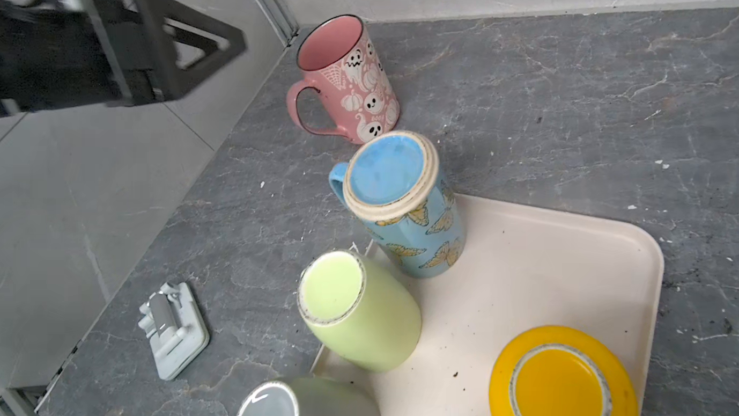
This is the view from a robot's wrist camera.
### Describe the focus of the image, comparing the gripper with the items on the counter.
The gripper at the upper left is somewhat blurry, while the items on the counter are reasonably clear.

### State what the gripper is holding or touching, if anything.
Nothing

### How far off is the blue butterfly mug at (405, 203) from whoever took this picture? Use a full sentence.
Measured from the camera, the blue butterfly mug at (405, 203) is 27 cm away.

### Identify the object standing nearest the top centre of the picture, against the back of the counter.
It is a pink mug decorated with white ghosts, skulls and pumpkins.

